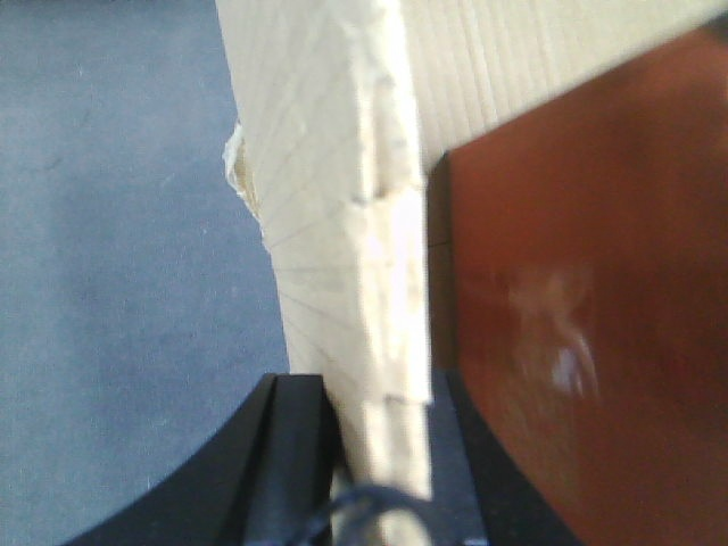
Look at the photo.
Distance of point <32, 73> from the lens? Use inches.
About 22.1 in

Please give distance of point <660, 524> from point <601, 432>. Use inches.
About 1.0 in

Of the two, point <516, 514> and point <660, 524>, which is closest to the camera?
Point <516, 514>

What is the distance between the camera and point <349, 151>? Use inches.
About 3.1 in

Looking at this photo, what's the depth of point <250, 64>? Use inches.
About 5.8 in

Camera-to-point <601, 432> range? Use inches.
About 6.1 in

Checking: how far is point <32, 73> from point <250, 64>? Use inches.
About 20.5 in

